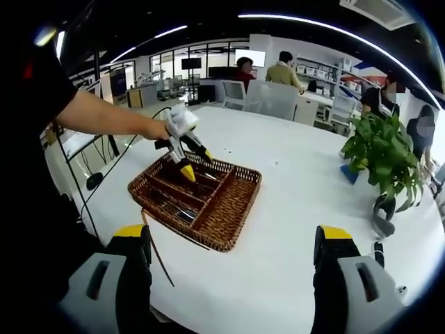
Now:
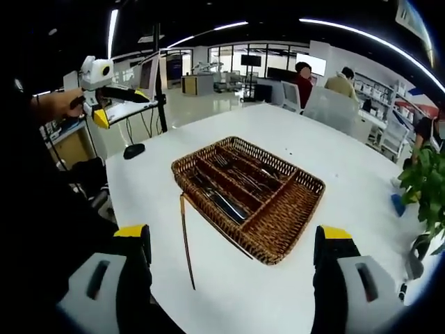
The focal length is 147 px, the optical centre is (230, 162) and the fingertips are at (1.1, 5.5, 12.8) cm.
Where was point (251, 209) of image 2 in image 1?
[198, 209]
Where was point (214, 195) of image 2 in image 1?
[167, 204]
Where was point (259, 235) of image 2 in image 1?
[210, 229]
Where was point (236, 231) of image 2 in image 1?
[188, 230]
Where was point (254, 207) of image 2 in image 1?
[200, 207]
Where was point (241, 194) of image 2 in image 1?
[187, 199]
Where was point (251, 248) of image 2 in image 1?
[204, 241]
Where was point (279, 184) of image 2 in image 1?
[217, 183]
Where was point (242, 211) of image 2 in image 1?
[192, 213]
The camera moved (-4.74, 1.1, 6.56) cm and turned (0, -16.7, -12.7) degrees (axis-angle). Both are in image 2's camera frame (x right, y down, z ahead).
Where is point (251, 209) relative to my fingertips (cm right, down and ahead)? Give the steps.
Same point in image 1: (198, 209)
Lens distortion: too large to triangulate
Estimated depth ≈ 32.6 cm
Right of the camera ≈ 4.9 cm
Down from the camera ≈ 11.1 cm
From the fingertips = (right, down, depth) − fingertips = (4.9, 11.1, 32.6) − (1.1, 5.5, 12.8) = (3.8, 5.6, 19.8) cm
Is that point where the fingertips would close? no
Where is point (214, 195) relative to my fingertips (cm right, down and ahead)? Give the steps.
Same point in image 1: (167, 204)
Lens distortion: small
Corrected for the turn = (167, 204) rotated by (0, 16.7, 12.7) degrees = (206, 191)
Shift in x = 206 − 214 = -8 px, too small to triangulate
Estimated depth ≈ 35.9 cm
Right of the camera ≈ -3.9 cm
Down from the camera ≈ 8.3 cm
From the fingertips = (right, down, depth) − fingertips = (-3.9, 8.3, 35.9) − (1.1, 5.5, 12.8) = (-5.0, 2.8, 23.1) cm
Is that point where the fingertips would close? no
